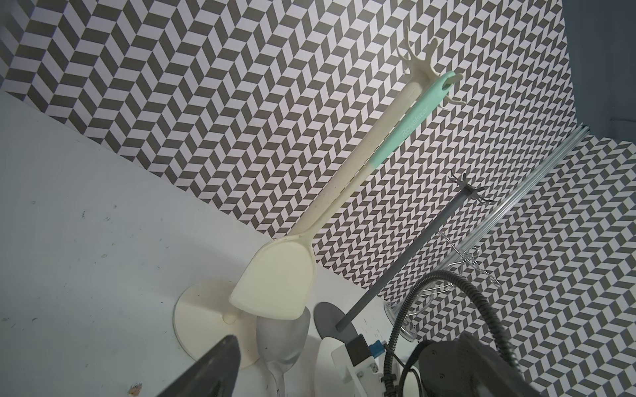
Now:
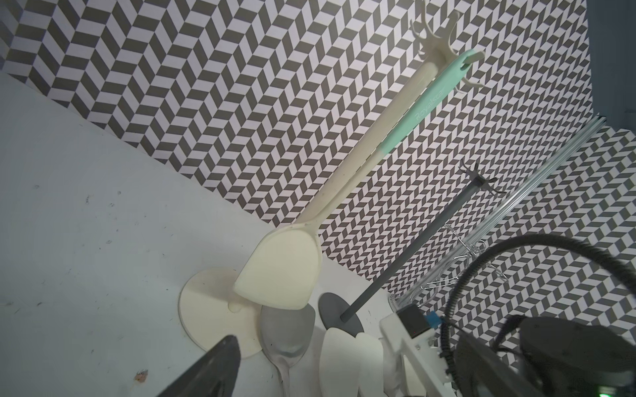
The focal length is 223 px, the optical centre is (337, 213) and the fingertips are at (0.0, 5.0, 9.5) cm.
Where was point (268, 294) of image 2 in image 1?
[263, 305]
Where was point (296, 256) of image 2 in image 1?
[291, 267]
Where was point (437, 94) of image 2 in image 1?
[421, 112]
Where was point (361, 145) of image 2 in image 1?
[353, 157]
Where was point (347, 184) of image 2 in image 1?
[339, 196]
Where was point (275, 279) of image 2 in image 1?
[269, 289]
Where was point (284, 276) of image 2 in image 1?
[278, 286]
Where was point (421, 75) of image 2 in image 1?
[407, 93]
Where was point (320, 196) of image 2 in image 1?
[313, 208]
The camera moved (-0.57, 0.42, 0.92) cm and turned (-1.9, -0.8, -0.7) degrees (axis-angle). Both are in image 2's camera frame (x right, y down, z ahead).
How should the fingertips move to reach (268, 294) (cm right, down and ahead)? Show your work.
Match in image 1: (263, 305)
Lens distortion: small
Without the rotation = (263, 305) rotated by (1.9, 0.8, 0.7) degrees = (266, 295)
Disparity in x = 266 - 268 = -2 px, too small to triangulate
Depth by eye ≈ 25.8 cm
Right of the camera ≈ -8.0 cm
Down from the camera ≈ 8.9 cm
Offset = (right, down, depth) - fingertips = (-8.0, 8.9, 25.8) - (0.0, 5.0, 9.5) = (-8.0, 3.9, 16.3) cm
Between the fingers? no
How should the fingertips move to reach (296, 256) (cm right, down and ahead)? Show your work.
Match in image 1: (291, 267)
Lens distortion: small
Without the rotation = (291, 267) rotated by (1.9, 0.8, 0.7) degrees = (294, 259)
Disparity in y = 259 - 256 = 3 px, too small to triangulate
Depth by eye ≈ 26.4 cm
Right of the camera ≈ -4.8 cm
Down from the camera ≈ 4.8 cm
Offset = (right, down, depth) - fingertips = (-4.8, 4.8, 26.4) - (0.0, 5.0, 9.5) = (-4.8, -0.2, 16.9) cm
Between the fingers? no
